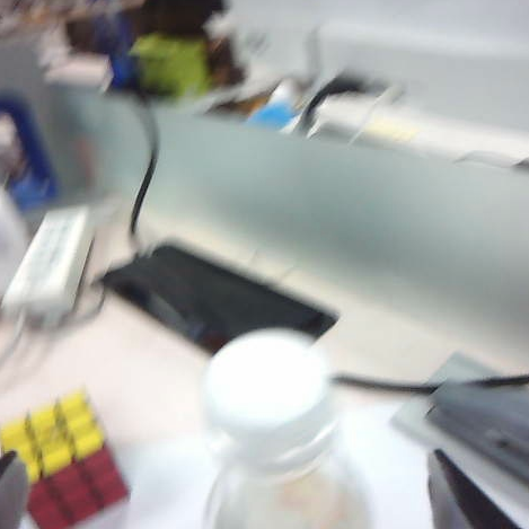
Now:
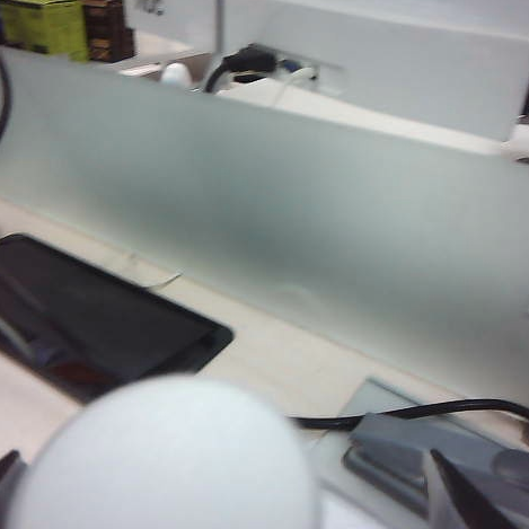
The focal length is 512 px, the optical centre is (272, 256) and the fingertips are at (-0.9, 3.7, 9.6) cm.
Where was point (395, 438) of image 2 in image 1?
[469, 399]
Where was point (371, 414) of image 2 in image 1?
[454, 382]
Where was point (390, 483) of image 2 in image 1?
[465, 433]
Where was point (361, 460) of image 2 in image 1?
[442, 416]
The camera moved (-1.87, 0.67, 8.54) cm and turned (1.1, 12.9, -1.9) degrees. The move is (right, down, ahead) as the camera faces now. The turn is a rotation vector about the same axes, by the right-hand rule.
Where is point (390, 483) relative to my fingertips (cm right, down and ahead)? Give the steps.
Same point in image 1: (465, 433)
Lens distortion: small
With the camera's turn undone = (465, 433) rotated by (-1.1, -12.9, 1.9) degrees = (337, 438)
Disparity in x = 337 − 390 = -53 px
Pixels from centre = 337 − 272 = 65 px
Depth = (focal length × move right − pixels from centre × move ahead) / disparity = (512 × (-1.87) − 65 × 8.54) / (-53) = (-957.44 − 555.1) / (-53) = -1512.54 / (-53) = 28.5 cm
Right of the camera ≈ 6.5 cm
Down from the camera ≈ 12.5 cm
From the fingertips = (right, down, depth) − fingertips = (6.5, 12.5, 28.5) − (-0.9, 3.7, 9.6) = (7.4, 8.8, 18.9) cm
Between the fingers? no
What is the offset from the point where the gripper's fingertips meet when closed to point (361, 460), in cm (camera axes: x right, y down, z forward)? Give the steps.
Same point in image 1: (442, 416)
Lens distortion: small
With the camera's turn undone = (442, 416) rotated by (-1.1, -12.9, 1.9) degrees = (316, 423)
Disparity in x = 316 − 361 = -45 px
Pixels from centre = 316 − 272 = 44 px
Depth = (focal length × move right − pixels from centre × move ahead) / disparity = (512 × (-1.87) − 44 × 8.54) / (-45) = (-957.44 − 375.76) / (-45) = -1333.2 / (-45) = 29.6 cm
Right of the camera = (x − centre x) × depth / focal length = (361 − 272) × 29.6 / 512 = 5.1 cm
Down from the camera = (y − centre y) × depth / focal length = (460 − 256) × 29.6 / 512 = 11.8 cm
From the fingertips = (right, down, depth) − fingertips = (5.1, 11.8, 29.6) − (-0.9, 3.7, 9.6) = (6.0, 8.1, 20.0) cm
Between the fingers? no
